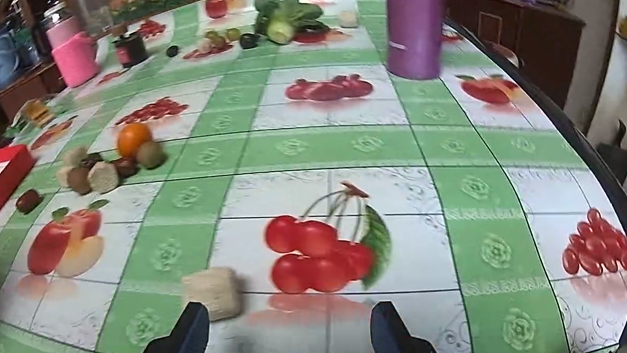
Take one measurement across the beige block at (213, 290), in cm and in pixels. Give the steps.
Real size ≈ 2.6 cm
Opposite edges: (213, 267), (213, 321)
Apparent size = 321 - 267 = 54 px
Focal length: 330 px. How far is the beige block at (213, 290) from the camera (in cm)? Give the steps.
Distance from the camera = focal length · real size / apparent size = 330 · 2.6 / 54 = 15.9 cm
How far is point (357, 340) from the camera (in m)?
0.140
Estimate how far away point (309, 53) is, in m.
0.393
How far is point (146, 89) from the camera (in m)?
0.402
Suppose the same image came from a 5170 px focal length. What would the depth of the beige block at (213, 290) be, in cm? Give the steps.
Distance from the camera = focal length · real size / apparent size = 5170 · 2.6 / 54 = 248.9 cm
